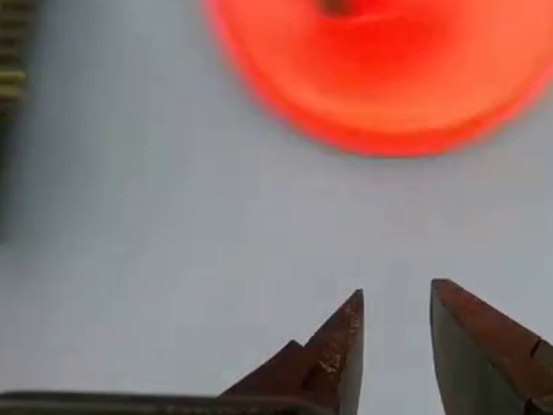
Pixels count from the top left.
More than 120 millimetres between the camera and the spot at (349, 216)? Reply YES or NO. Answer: YES
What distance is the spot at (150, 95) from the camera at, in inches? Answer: 7.7
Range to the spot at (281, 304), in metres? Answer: 0.180
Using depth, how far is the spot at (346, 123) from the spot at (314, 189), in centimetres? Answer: 3.2
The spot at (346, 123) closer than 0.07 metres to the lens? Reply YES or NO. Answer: NO
